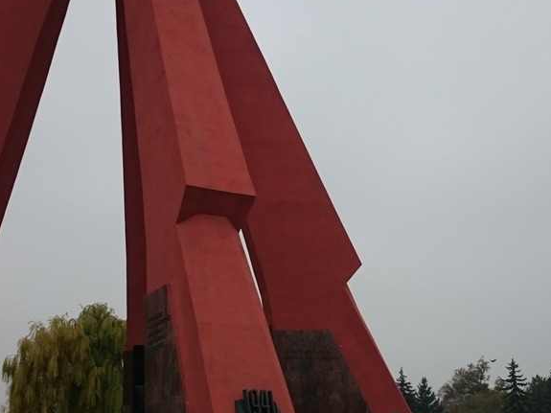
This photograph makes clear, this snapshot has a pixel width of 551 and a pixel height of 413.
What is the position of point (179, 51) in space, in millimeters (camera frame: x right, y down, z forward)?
(-1446, -2352, 11359)

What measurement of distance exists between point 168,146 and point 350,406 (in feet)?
17.5

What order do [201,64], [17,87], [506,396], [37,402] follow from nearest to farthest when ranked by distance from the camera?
[201,64] → [17,87] → [37,402] → [506,396]

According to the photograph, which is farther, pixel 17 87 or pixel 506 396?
pixel 506 396

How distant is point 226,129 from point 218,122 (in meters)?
0.17

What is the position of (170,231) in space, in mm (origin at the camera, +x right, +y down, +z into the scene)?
(-1399, 336, 9927)

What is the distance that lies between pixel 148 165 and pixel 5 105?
3.95 m

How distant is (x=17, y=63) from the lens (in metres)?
13.6

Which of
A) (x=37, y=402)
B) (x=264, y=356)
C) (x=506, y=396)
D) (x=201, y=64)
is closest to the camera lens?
(x=264, y=356)

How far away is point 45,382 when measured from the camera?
68.6 feet

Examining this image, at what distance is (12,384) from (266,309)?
38.4ft

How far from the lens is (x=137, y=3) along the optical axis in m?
12.5

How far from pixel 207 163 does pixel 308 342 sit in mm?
4138

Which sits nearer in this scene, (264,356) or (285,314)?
(264,356)

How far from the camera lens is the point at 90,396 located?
20.9m

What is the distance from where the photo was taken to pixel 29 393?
20860 mm

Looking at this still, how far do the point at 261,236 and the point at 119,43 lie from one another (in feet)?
19.7

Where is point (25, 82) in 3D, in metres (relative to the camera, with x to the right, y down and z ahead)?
(-4.98, -2.46, 15.08)

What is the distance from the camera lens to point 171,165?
1021cm

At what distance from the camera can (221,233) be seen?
9971 millimetres

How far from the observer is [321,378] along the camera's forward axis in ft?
40.6

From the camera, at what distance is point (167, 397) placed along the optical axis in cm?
944
